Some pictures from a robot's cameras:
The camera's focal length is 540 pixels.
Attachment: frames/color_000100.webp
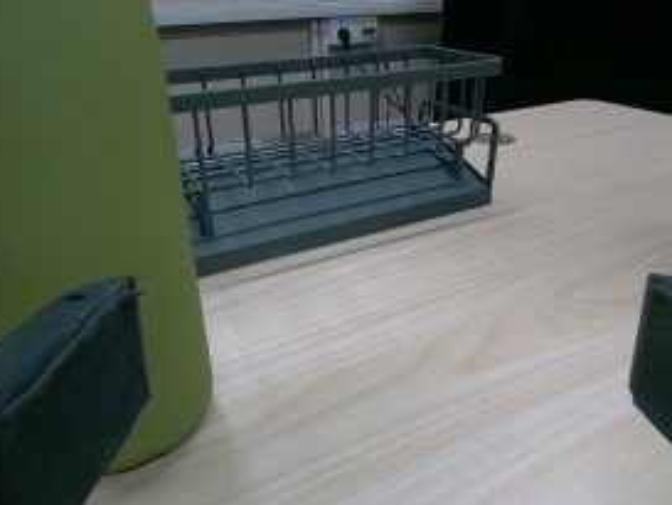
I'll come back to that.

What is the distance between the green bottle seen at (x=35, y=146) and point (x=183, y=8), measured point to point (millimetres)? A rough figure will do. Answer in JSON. {"result_mm": 1489}
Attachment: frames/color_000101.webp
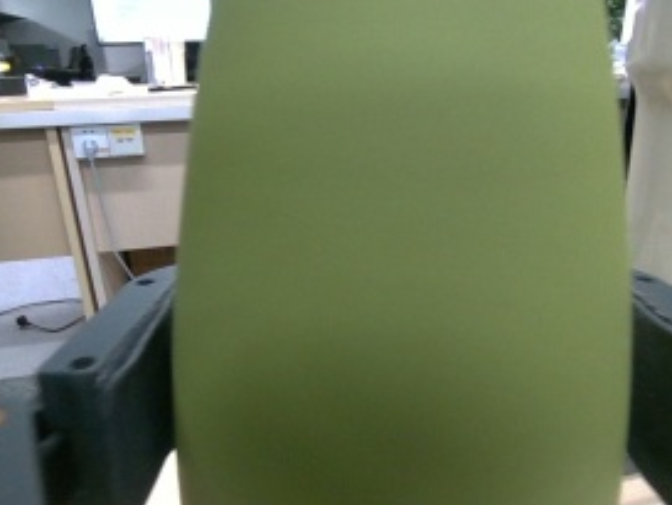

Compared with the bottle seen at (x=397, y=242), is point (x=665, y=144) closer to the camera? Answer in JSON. {"result": false}
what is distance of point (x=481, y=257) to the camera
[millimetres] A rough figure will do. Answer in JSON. {"result_mm": 59}
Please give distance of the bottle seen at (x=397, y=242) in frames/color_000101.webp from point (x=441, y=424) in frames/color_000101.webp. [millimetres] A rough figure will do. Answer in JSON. {"result_mm": 21}
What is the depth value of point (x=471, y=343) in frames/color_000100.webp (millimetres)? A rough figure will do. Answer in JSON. {"result_mm": 252}
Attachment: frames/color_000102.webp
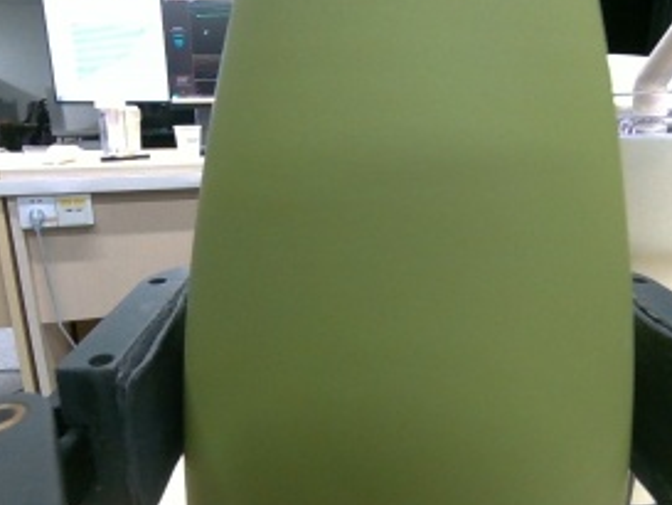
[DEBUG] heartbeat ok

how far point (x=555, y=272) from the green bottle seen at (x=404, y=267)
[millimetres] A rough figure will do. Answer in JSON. {"result_mm": 18}
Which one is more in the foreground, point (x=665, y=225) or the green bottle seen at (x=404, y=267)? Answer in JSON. {"result": "green bottle seen at (x=404, y=267)"}
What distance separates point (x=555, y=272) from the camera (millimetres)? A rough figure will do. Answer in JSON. {"result_mm": 63}
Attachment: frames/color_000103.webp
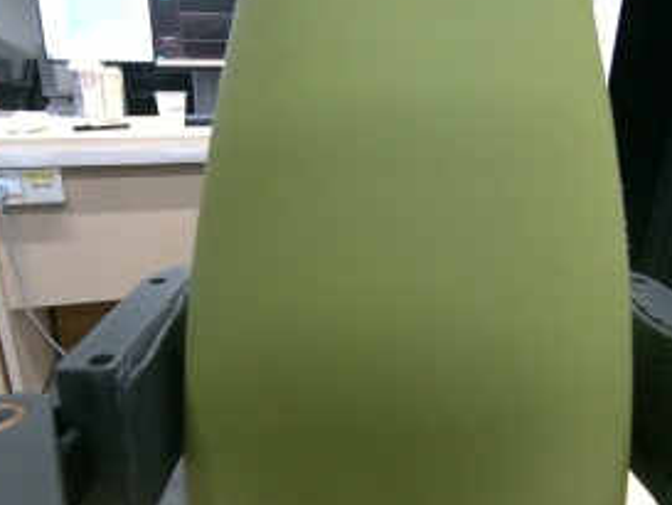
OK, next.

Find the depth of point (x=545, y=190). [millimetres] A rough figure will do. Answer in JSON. {"result_mm": 63}
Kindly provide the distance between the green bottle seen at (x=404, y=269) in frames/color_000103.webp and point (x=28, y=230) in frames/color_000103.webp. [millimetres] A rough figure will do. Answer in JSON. {"result_mm": 1408}
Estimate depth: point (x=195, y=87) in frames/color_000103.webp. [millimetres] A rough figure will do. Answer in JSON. {"result_mm": 1733}
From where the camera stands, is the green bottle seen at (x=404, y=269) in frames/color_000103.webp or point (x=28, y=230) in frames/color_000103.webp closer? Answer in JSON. {"result": "green bottle seen at (x=404, y=269) in frames/color_000103.webp"}
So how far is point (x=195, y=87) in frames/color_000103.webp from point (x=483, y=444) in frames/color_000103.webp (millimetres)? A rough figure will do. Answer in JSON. {"result_mm": 1822}
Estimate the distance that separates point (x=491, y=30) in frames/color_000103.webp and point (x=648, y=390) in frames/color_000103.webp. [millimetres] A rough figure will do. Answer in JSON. {"result_mm": 56}
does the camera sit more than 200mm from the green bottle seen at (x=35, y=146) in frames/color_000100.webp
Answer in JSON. {"result": false}
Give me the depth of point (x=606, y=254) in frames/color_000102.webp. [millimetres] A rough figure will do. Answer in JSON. {"result_mm": 64}
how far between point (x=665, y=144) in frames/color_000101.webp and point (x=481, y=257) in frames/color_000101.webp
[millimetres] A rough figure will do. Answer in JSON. {"result_mm": 244}
